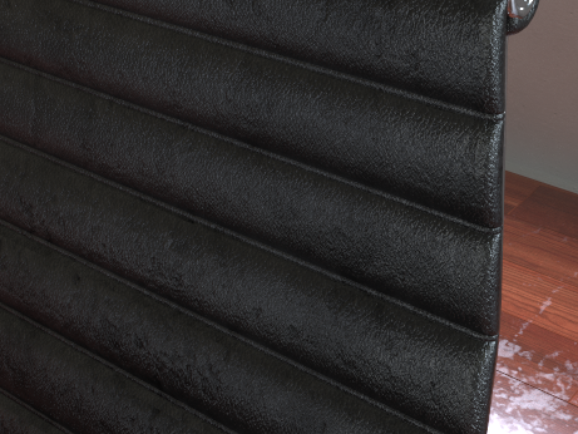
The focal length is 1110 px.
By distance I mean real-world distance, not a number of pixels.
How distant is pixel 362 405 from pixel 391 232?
0.30ft

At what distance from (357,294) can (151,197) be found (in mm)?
138

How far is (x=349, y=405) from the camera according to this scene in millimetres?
558

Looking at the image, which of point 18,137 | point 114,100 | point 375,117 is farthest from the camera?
point 18,137

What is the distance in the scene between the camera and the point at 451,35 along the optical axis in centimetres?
47

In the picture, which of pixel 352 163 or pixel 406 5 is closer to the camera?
pixel 406 5

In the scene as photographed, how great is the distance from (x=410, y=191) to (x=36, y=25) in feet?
0.81

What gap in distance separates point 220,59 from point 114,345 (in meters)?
0.19

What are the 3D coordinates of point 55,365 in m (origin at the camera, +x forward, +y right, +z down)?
(0.67, -0.14, 0.09)

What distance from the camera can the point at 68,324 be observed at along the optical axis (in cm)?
66

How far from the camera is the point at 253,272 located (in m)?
0.58

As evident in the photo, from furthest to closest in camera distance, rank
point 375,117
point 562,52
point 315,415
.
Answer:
point 562,52 > point 315,415 > point 375,117

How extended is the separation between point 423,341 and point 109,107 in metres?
0.22

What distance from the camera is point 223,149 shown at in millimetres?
570

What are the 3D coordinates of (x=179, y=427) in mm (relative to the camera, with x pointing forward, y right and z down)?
(619, -60, 113)

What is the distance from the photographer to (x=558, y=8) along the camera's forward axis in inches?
86.7

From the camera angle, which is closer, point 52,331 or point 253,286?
point 253,286

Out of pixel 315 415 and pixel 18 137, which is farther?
pixel 18 137

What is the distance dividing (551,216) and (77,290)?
1.69 m

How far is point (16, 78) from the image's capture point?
65cm

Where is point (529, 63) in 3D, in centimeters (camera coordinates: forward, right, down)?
(230, 49, -32)

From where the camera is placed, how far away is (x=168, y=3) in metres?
0.56

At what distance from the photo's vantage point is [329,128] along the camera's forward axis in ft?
1.71
